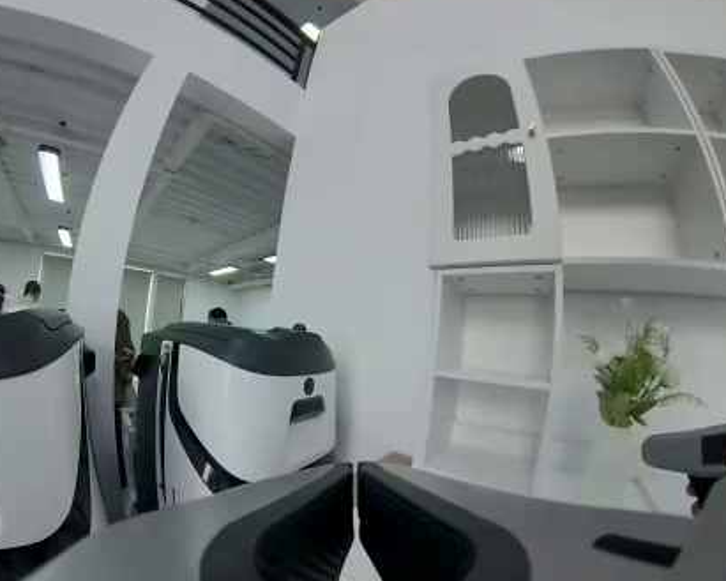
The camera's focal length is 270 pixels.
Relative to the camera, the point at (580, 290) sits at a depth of 64.2 centimeters.
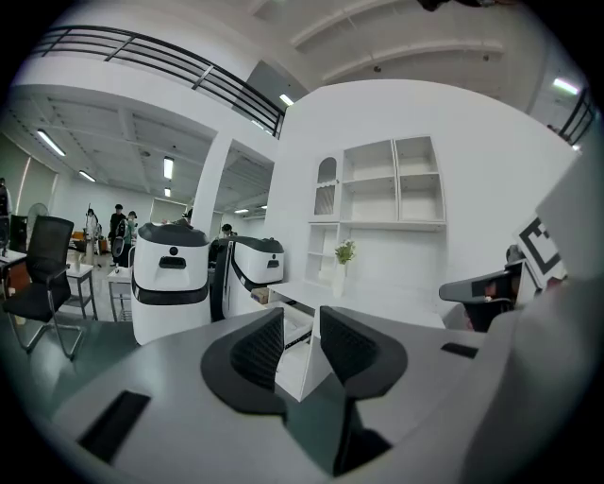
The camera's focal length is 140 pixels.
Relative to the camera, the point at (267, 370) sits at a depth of 8.0 centimeters.
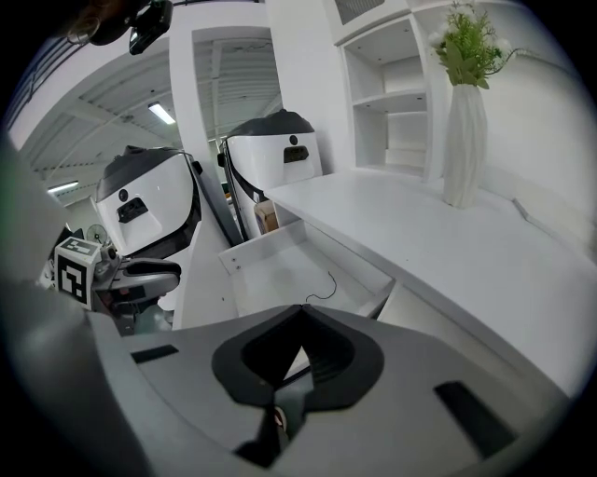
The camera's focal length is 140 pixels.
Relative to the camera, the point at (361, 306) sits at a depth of 27.6 centimeters.
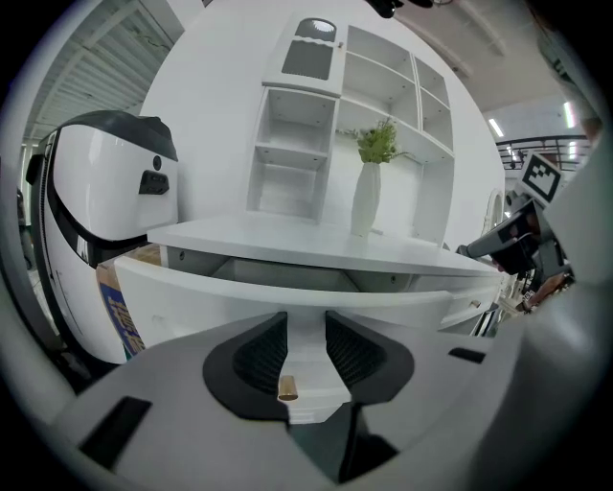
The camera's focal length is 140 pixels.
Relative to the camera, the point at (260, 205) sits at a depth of 69.3 centimeters.
